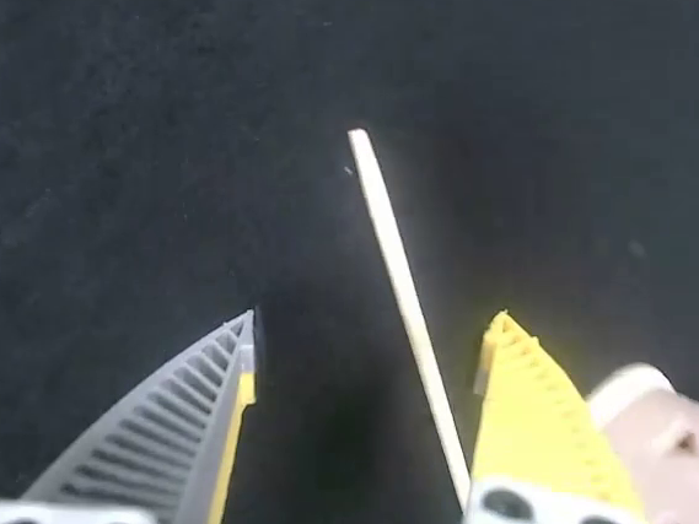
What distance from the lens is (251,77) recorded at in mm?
128

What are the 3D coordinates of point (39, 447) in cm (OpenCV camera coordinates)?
(-7.4, 4.4, 13.1)

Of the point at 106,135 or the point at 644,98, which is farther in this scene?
the point at 644,98

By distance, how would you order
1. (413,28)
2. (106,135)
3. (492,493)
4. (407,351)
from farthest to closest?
(407,351) > (413,28) > (106,135) > (492,493)

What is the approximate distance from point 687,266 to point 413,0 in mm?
127

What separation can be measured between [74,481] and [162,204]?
67mm

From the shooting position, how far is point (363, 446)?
16.3cm

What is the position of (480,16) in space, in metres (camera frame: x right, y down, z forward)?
(0.034, -0.064, 0.146)

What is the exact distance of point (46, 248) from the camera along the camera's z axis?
0.121 meters

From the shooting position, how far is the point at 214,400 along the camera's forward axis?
0.100 m

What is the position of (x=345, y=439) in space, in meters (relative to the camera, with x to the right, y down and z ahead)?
(-0.001, 0.051, 0.161)

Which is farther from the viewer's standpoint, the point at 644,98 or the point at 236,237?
the point at 644,98

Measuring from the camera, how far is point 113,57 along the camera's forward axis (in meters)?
0.117

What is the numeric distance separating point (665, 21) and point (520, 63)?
0.169 feet

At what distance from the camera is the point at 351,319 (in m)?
0.152

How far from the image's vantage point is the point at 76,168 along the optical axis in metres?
0.119

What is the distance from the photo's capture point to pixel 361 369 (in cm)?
15.6

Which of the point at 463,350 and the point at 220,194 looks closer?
the point at 220,194

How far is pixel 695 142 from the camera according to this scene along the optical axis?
0.181 metres

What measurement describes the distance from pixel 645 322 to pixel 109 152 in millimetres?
170

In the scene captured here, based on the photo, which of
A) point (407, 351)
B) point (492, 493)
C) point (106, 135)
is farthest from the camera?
point (407, 351)

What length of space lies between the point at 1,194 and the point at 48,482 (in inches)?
2.65
